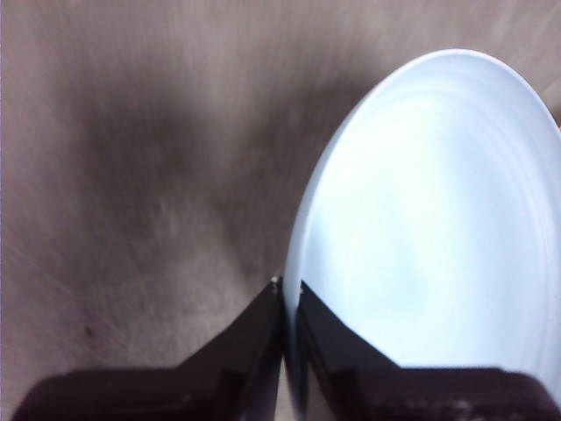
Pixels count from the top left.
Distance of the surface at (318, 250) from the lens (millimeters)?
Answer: 152 mm
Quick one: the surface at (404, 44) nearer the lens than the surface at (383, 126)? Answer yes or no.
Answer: no
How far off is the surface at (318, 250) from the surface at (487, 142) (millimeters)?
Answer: 115 mm
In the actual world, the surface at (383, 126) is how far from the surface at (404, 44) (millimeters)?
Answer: 158 mm
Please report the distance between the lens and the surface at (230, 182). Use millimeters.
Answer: 241 mm
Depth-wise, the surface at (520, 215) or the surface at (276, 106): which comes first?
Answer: the surface at (520, 215)
